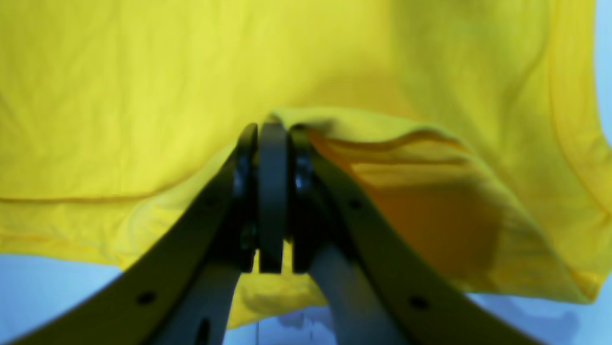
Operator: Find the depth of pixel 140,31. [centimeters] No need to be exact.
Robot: Roughly 22 cm.
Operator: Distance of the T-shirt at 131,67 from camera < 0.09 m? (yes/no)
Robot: No
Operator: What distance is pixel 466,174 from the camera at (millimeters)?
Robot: Pixel 466,174 sits about 167 mm away.
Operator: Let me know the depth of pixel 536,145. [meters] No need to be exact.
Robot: Somewhere near 0.17 m.
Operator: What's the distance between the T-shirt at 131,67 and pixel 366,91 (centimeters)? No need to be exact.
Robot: Just about 16 cm.
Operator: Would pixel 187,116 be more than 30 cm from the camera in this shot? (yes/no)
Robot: No
